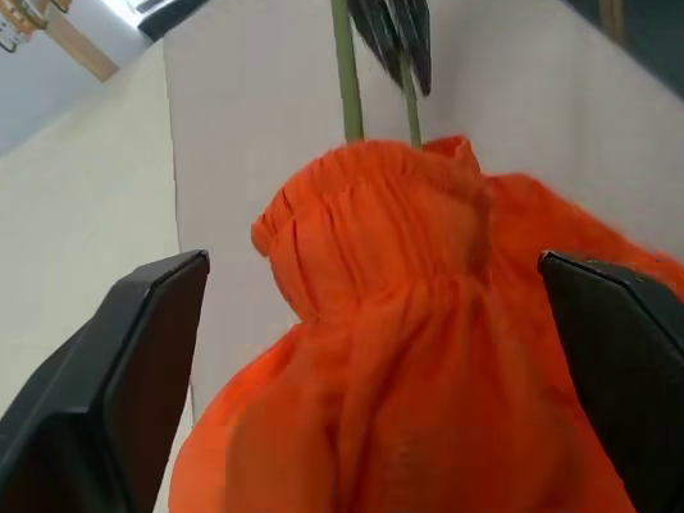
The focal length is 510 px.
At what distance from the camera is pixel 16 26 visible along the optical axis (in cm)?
64.7

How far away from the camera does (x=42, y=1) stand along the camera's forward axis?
639 millimetres

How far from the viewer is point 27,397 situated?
0.06m

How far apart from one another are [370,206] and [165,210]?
0.45 metres

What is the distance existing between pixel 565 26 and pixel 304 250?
1.123ft

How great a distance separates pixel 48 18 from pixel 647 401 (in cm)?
85.2

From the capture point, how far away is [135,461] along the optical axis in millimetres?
68

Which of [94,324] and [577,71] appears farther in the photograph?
[577,71]

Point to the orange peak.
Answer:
(432,357)

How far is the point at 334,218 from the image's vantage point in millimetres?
116

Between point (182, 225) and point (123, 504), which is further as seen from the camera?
point (182, 225)

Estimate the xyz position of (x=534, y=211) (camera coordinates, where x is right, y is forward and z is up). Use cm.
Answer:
(10.3, 27.2, 2.4)

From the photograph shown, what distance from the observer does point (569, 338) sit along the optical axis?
0.10 meters

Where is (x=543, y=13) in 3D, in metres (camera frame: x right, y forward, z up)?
(0.152, 0.379, 0.184)

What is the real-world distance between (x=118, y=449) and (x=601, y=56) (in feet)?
1.24

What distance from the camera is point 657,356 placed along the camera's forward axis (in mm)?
71

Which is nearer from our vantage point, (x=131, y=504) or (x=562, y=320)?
(x=131, y=504)

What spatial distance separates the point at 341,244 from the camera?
0.11 m
